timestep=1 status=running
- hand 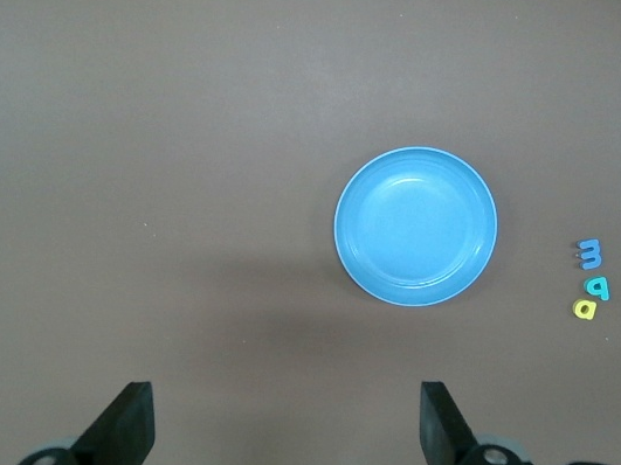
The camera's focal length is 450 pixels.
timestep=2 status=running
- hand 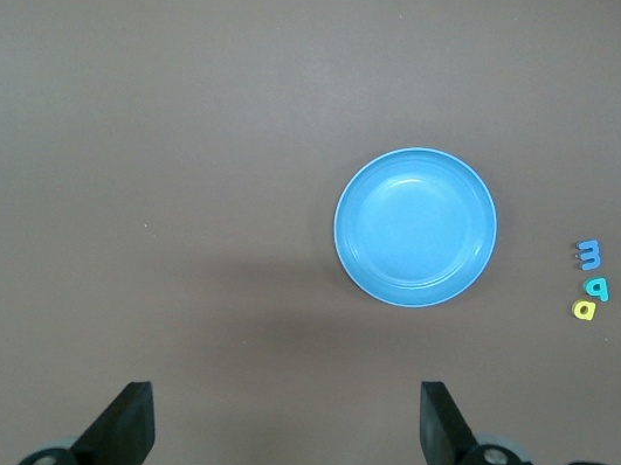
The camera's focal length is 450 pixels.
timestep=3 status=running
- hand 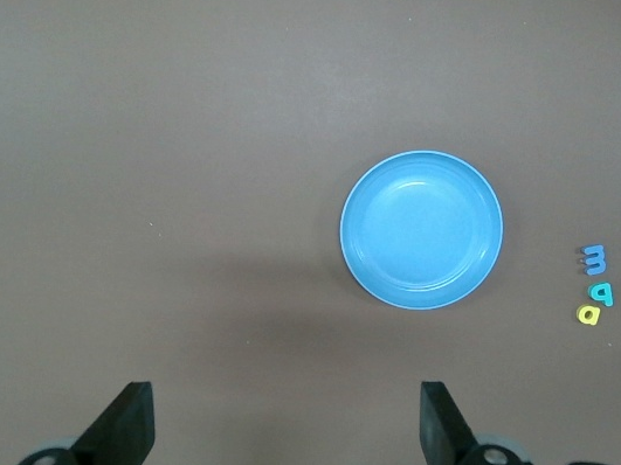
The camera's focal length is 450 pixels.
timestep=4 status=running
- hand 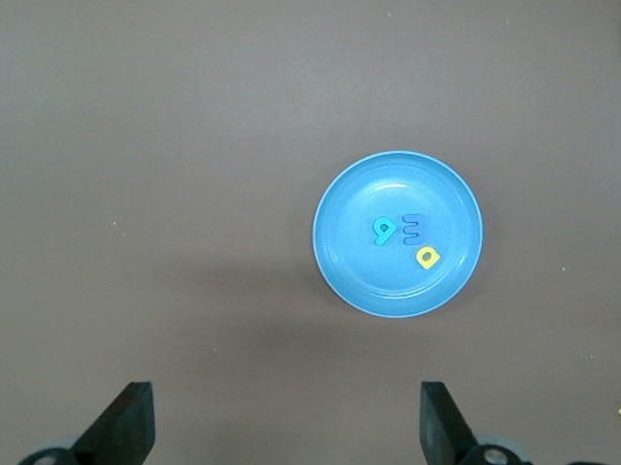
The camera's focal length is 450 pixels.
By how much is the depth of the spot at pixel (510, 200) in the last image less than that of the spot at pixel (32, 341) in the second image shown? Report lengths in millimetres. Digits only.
83
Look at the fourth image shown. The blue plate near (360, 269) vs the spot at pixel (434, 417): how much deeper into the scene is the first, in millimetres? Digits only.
413
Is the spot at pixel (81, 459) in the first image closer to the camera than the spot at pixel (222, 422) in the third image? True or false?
True.
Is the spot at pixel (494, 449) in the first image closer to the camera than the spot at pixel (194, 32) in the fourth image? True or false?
True.
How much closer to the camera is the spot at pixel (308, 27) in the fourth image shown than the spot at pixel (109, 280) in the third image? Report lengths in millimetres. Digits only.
84
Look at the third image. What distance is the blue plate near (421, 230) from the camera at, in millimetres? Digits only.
565
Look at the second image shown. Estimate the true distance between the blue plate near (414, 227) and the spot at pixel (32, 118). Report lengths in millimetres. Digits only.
508
